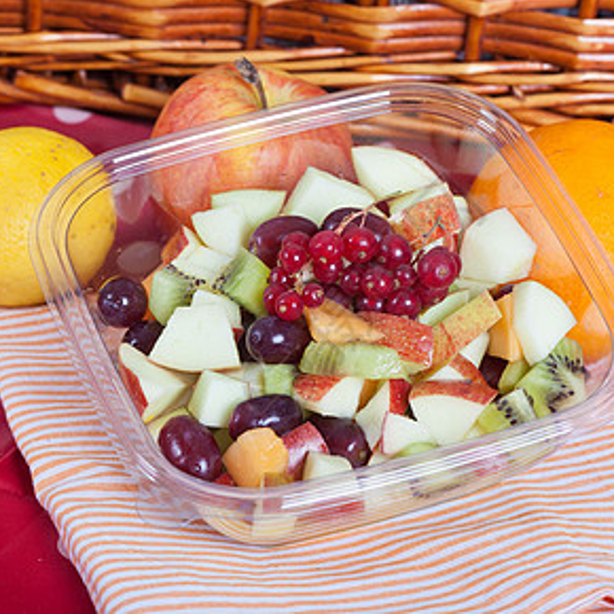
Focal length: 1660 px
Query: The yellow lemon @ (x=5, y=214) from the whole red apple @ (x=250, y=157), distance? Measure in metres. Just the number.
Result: 0.087
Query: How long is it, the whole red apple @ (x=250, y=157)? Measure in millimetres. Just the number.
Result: 68
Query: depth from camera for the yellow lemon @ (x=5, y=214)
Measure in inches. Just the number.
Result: 22.4
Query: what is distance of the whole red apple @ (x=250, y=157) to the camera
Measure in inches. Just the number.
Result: 22.9
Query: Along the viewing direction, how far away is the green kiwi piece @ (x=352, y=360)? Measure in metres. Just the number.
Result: 0.509
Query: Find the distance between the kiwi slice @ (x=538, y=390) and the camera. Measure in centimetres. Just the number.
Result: 51.8
